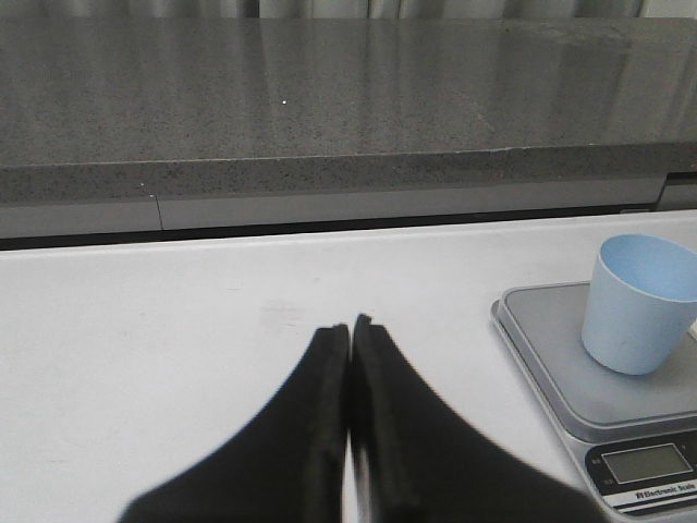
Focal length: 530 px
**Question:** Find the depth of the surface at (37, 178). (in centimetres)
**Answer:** 51.9 cm

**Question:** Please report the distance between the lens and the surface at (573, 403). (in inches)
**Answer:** 14.7 in

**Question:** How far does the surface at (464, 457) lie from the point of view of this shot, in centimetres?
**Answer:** 6.8 cm

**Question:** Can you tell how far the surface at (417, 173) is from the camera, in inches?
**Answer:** 22.6 in

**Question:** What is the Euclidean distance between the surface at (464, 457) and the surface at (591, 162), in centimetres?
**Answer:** 60.3 cm

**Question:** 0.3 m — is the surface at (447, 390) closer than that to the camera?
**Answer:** No

